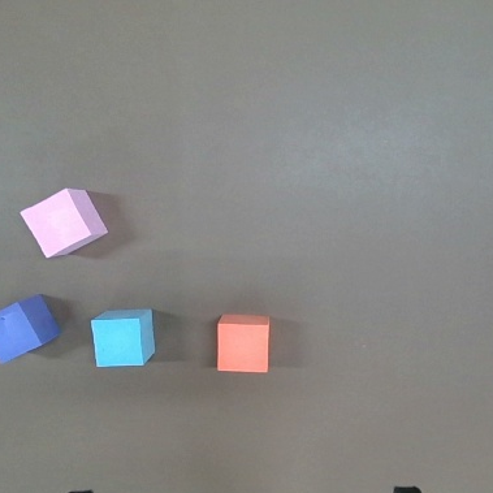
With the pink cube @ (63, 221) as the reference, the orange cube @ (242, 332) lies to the right in the picture.
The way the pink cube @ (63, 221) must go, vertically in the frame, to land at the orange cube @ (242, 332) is down.
